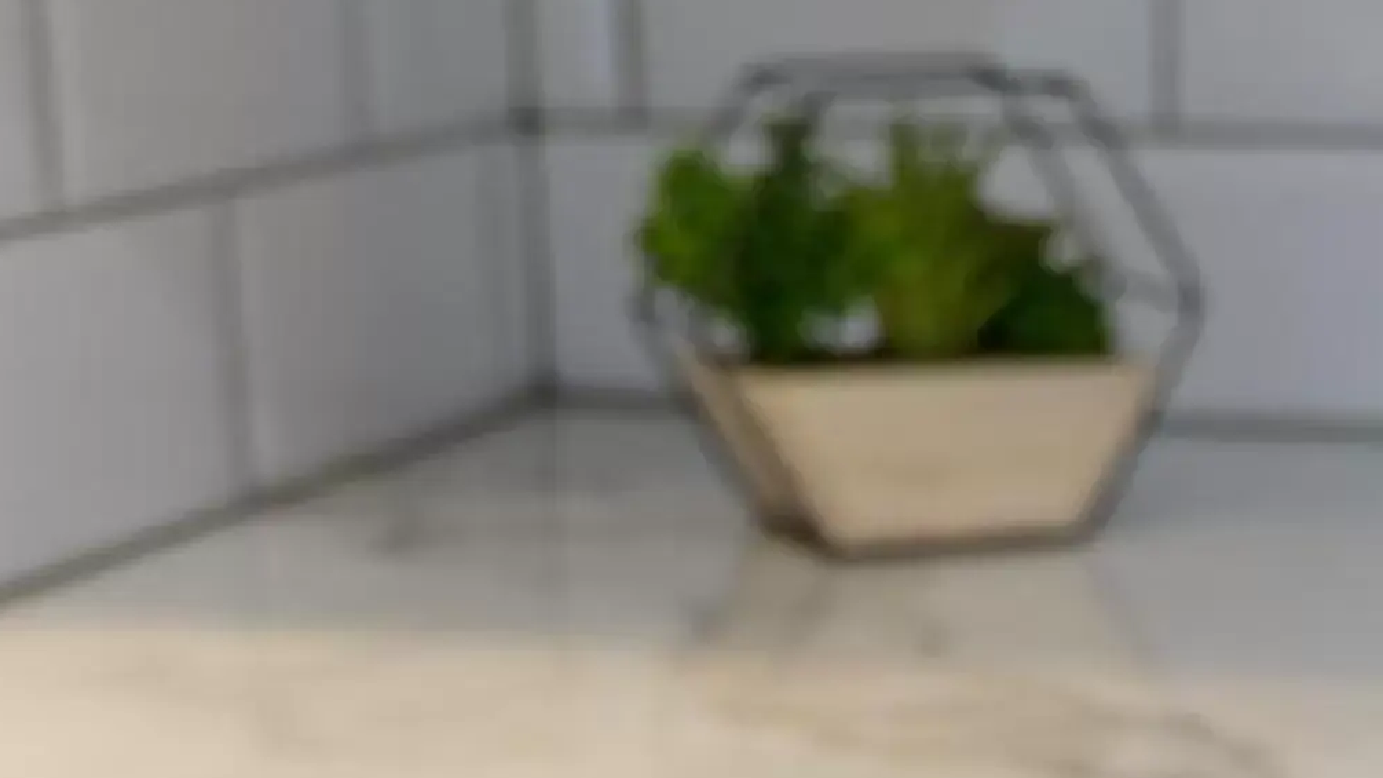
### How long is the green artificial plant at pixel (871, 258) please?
0.14 meters.

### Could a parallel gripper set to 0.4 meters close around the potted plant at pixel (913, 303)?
Yes.

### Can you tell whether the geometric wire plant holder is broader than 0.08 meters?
Yes.

